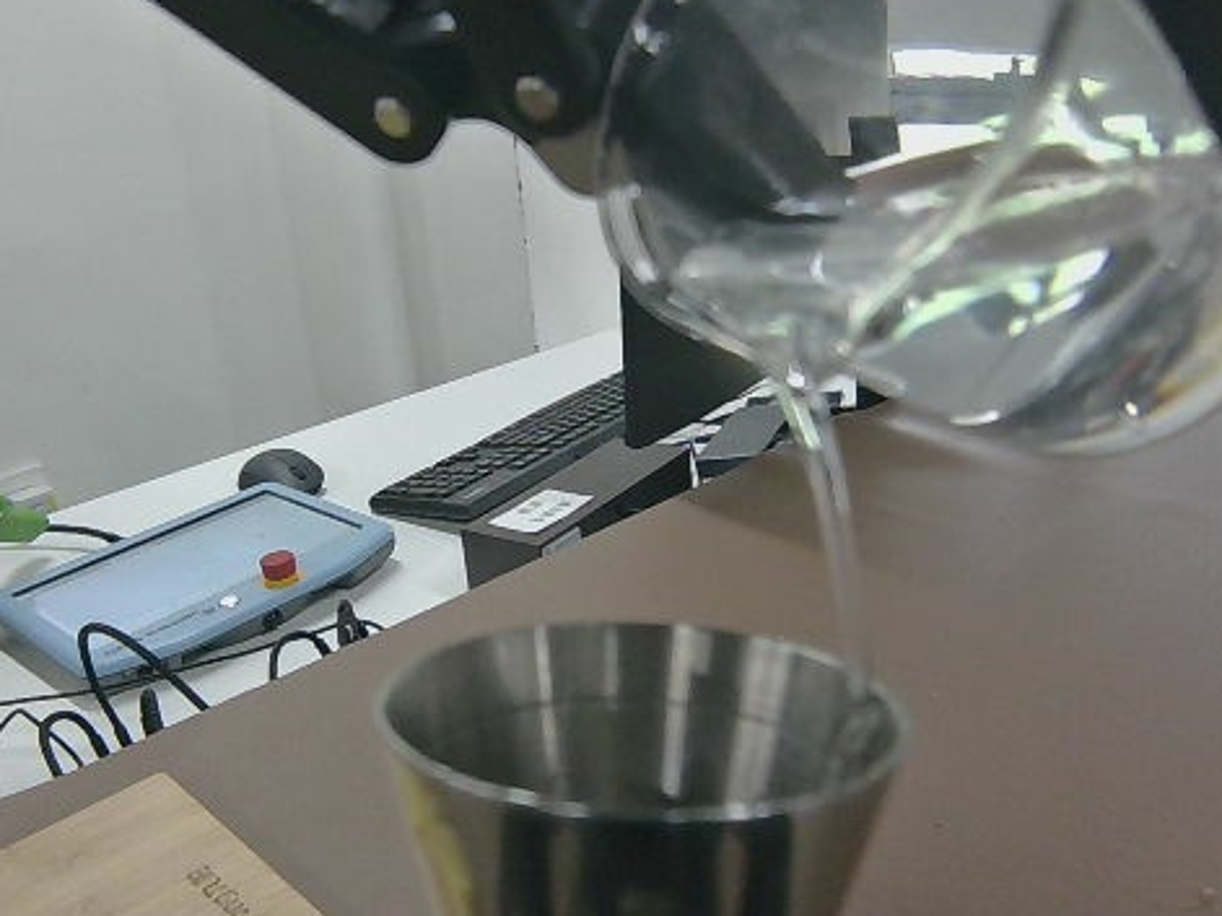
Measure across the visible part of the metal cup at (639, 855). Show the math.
Physical size: about 3.4 cm
Opposite edges: (424, 855), (857, 855)
Apparent size = 857 - 424 = 433 px
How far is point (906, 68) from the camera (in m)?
0.121
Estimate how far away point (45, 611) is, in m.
1.008
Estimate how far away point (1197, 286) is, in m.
0.132
